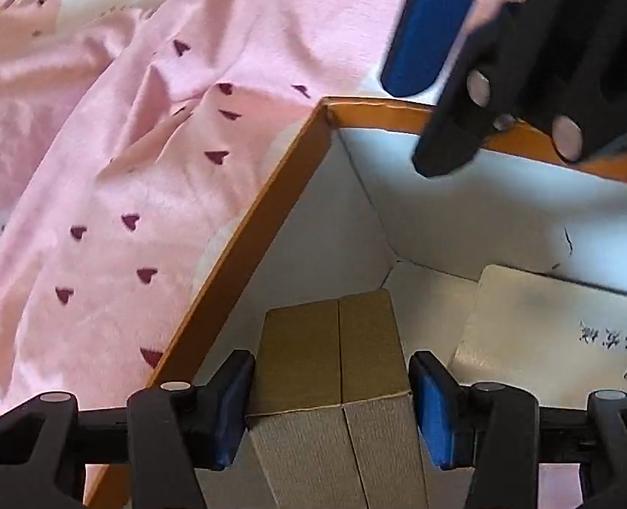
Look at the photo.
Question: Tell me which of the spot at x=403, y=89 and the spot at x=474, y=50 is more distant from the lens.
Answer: spot at x=403, y=89

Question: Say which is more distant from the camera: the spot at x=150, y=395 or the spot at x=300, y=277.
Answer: spot at x=300, y=277

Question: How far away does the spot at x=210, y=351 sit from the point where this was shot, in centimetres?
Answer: 17.2

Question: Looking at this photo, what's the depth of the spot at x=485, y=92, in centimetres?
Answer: 9.6

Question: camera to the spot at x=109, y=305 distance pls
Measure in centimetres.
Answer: 27.6

